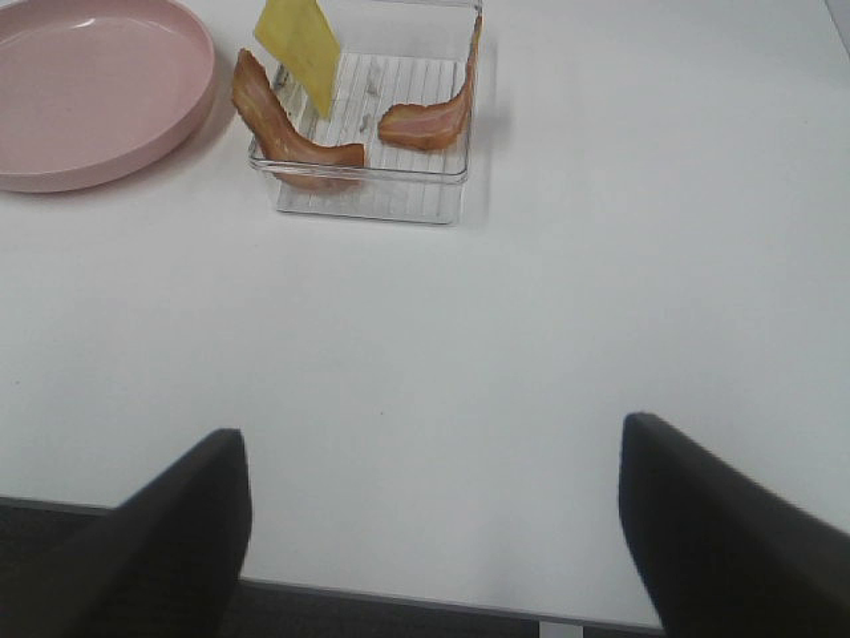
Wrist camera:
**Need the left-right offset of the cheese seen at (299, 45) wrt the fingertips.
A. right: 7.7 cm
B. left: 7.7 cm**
B

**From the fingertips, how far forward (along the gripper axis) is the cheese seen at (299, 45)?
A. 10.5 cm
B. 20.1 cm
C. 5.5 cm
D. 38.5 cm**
D

